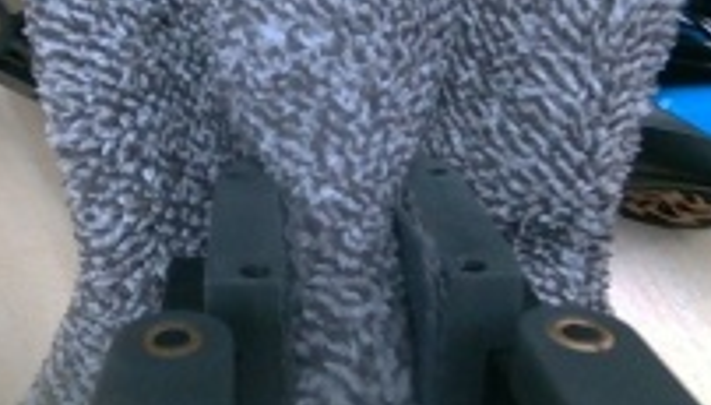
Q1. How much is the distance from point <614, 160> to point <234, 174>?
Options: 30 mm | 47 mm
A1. 47 mm

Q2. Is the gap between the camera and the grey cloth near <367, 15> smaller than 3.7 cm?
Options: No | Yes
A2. No

